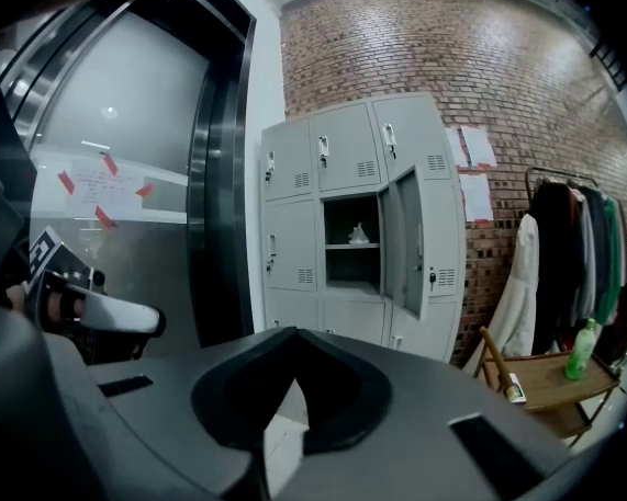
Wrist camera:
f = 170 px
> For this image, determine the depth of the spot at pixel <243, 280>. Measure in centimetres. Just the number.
71.0
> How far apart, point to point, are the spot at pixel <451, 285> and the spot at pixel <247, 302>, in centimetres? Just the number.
87.1
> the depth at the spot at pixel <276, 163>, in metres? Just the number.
0.778
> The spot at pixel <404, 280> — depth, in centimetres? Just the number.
49.4
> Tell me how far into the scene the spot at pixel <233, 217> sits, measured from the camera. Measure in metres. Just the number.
0.670
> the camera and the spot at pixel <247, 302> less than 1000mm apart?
Yes.
